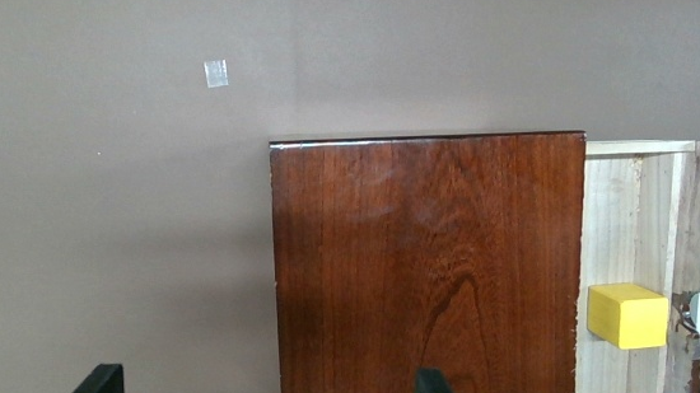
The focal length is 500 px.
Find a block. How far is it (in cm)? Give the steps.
Location: (628, 314)
Endpoints: (628, 282), (628, 350)
Size in the image = 350 − 282 = 68 px
True size ≈ 6.9 cm
Depth = focal length × true size / size in the image = 500 × 6.9 / 68 = 50.7 cm
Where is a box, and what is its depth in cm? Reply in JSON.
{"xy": [424, 302], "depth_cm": 40.3}
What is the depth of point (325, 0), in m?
0.57
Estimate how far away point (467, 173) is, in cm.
39.1
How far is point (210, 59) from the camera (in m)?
0.57
